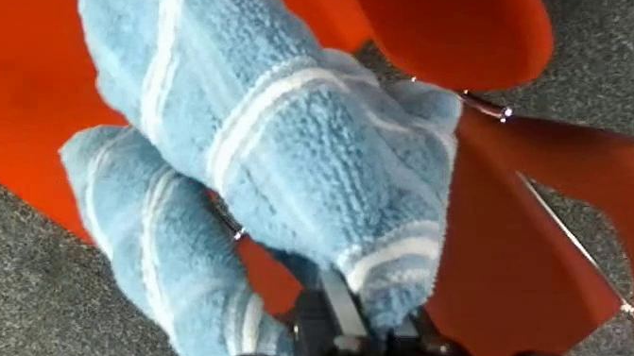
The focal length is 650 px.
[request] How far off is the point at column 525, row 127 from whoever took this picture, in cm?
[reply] approx. 51.1 cm
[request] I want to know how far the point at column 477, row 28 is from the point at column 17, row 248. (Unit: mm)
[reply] approx. 1076 mm
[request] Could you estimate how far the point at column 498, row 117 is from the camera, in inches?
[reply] approx. 21.1 in
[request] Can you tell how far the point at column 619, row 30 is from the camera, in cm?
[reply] approx. 121.3 cm
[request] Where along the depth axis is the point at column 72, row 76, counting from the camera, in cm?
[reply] approx. 67.5 cm
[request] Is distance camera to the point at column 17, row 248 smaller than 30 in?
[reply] nope
